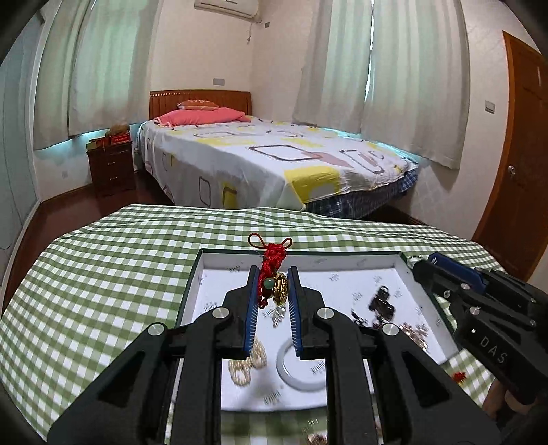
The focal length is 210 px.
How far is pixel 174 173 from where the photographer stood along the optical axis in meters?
1.024

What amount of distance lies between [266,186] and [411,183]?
49.84 inches

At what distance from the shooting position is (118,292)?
0.226 meters

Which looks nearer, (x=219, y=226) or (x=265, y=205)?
(x=219, y=226)

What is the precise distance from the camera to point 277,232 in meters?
0.394

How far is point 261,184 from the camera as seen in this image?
0.550 metres

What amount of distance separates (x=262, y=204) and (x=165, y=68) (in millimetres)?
2285

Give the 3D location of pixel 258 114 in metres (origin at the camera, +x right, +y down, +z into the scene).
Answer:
(-0.214, -1.399, 2.534)

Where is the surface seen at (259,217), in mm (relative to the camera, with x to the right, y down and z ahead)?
(-33, -8, 454)

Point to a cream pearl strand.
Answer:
(245, 367)

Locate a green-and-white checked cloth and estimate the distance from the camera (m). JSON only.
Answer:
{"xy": [102, 274], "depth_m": 0.247}

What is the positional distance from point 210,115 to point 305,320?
2.109 metres

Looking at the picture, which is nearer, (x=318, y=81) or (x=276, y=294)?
(x=276, y=294)

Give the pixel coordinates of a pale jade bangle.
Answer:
(296, 368)

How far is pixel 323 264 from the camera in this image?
1.029 ft

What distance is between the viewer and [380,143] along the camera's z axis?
1.527m

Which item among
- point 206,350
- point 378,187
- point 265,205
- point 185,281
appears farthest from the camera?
point 378,187

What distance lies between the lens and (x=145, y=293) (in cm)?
23.9

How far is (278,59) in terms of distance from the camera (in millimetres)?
2009

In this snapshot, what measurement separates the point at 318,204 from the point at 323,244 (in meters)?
0.250
